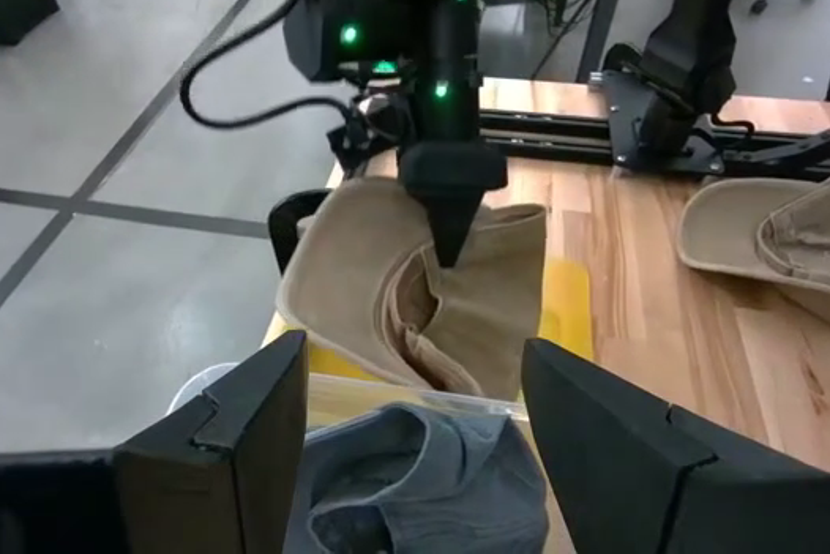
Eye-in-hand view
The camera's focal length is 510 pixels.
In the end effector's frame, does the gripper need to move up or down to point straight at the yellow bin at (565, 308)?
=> down
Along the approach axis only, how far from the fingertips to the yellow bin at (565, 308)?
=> 36 centimeters
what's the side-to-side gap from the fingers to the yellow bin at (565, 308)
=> right by 16 centimeters
